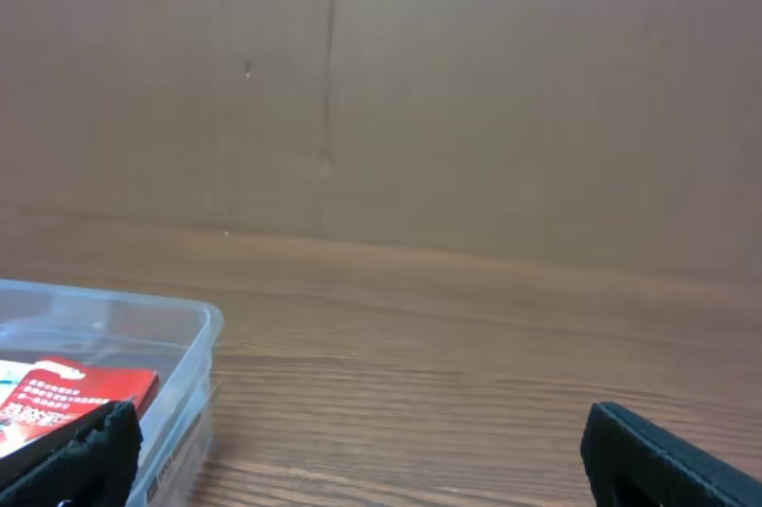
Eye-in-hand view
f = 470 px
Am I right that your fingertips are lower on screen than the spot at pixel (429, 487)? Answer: no
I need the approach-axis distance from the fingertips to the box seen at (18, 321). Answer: 19.5 cm
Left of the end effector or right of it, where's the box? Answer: left
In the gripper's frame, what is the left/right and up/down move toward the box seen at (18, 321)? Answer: left 23.1 cm / down 10.0 cm
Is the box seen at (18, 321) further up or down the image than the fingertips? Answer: up
